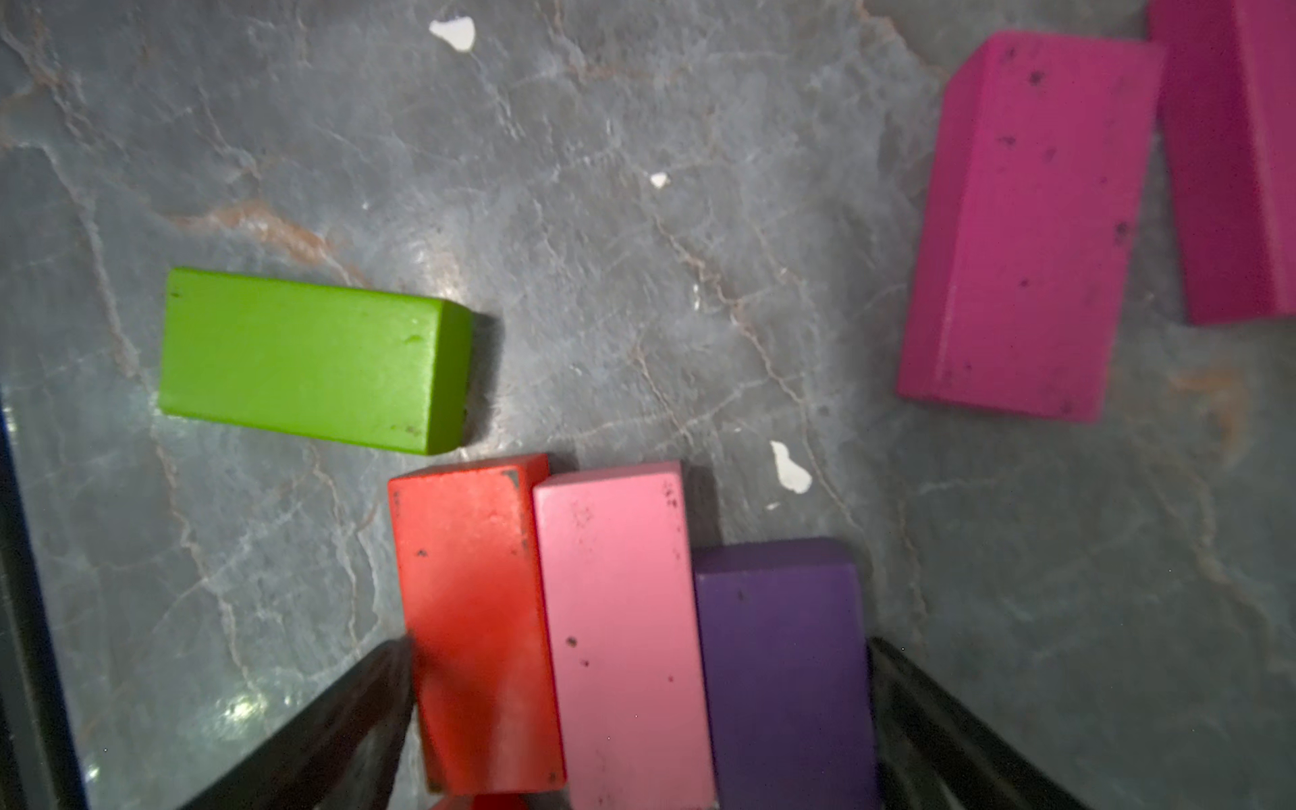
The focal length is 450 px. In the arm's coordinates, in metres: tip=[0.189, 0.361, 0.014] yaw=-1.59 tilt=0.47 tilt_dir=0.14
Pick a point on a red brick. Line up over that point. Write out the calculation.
Red brick: pixel (476, 616)
Going straight down, the gripper lands at: (637, 662)
Error right in the picture ≈ -0.030 m
Error up in the picture ≈ 0.012 m
Picture right, in the arm's axes = (cos(yaw), sin(yaw)) = (cos(-1.59), sin(-1.59)) = (-0.019, -1.000)
Picture up, in the arm's axes = (-sin(yaw), cos(yaw)) = (1.000, -0.019)
Move = error right · picture right + error up · picture up = -0.030 · (-0.019, -1.000) + 0.012 · (1.000, -0.019) = (0.013, 0.030) m
Goal = tip + move = (0.189, 0.361) + (0.013, 0.030) = (0.202, 0.391) m
Distance to move = √(0.013² + 0.030²) = 0.033 m
Lined up already (within 0.02 m)? 0.033 ≥ 0.02, so no
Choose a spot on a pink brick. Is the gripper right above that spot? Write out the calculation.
Pink brick: pixel (616, 616)
Going straight down, the gripper lands at: (637, 662)
Error right in the picture ≈ -0.003 m
Error up in the picture ≈ 0.013 m
Picture right, in the arm's axes = (cos(yaw), sin(yaw)) = (cos(-1.59), sin(-1.59)) = (-0.019, -1.000)
Picture up, in the arm's axes = (-sin(yaw), cos(yaw)) = (1.000, -0.019)
Move = error right · picture right + error up · picture up = -0.003 · (-0.019, -1.000) + 0.013 · (1.000, -0.019) = (0.013, 0.003) m
Goal = tip + move = (0.189, 0.361) + (0.013, 0.003) = (0.202, 0.364) m
Distance to move = √(0.013² + 0.003²) = 0.013 m
Lined up (within 0.02 m)? 0.013 < 0.02, so yes
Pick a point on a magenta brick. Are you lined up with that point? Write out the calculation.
Magenta brick: pixel (1023, 225)
Going straight down, the gripper lands at: (637, 662)
Error right in the picture ≈ 0.067 m
Error up in the picture ≈ 0.080 m
Picture right, in the arm's axes = (cos(yaw), sin(yaw)) = (cos(-1.59), sin(-1.59)) = (-0.019, -1.000)
Picture up, in the arm's axes = (-sin(yaw), cos(yaw)) = (1.000, -0.019)
Move = error right · picture right + error up · picture up = 0.067 · (-0.019, -1.000) + 0.080 · (1.000, -0.019) = (0.079, -0.069) m
Goal = tip + move = (0.189, 0.361) + (0.079, -0.069) = (0.268, 0.292) m
Distance to move = √(0.079² + (-0.069)²) = 0.105 m
Lined up (within 0.02 m)? 0.105 ≥ 0.02, so no
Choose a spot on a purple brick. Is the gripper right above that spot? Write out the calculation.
Purple brick: pixel (778, 667)
Going straight down, the gripper lands at: (637, 662)
Error right in the picture ≈ 0.027 m
Error up in the picture ≈ 0.006 m
Picture right, in the arm's axes = (cos(yaw), sin(yaw)) = (cos(-1.59), sin(-1.59)) = (-0.019, -1.000)
Picture up, in the arm's axes = (-sin(yaw), cos(yaw)) = (1.000, -0.019)
Move = error right · picture right + error up · picture up = 0.027 · (-0.019, -1.000) + 0.006 · (1.000, -0.019) = (0.005, -0.027) m
Goal = tip + move = (0.189, 0.361) + (0.005, -0.027) = (0.194, 0.334) m
Distance to move = √(0.005² + (-0.027)²) = 0.027 m
Lined up (within 0.02 m)? 0.027 ≥ 0.02, so no
